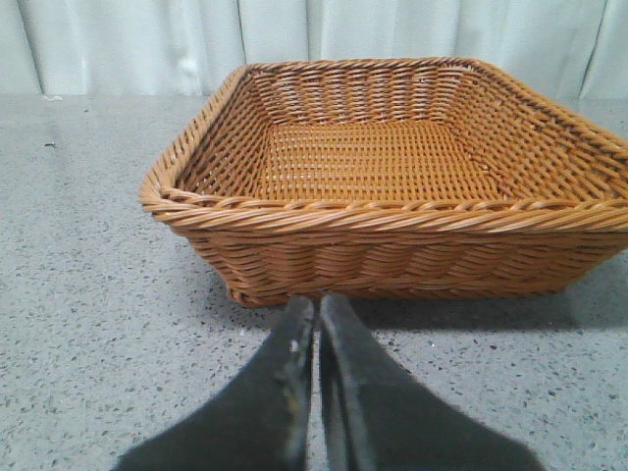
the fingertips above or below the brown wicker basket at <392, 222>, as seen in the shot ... below
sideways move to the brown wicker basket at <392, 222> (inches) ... right by 1.3
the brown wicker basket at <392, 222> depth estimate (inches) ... 7.4
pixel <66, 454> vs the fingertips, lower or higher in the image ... lower
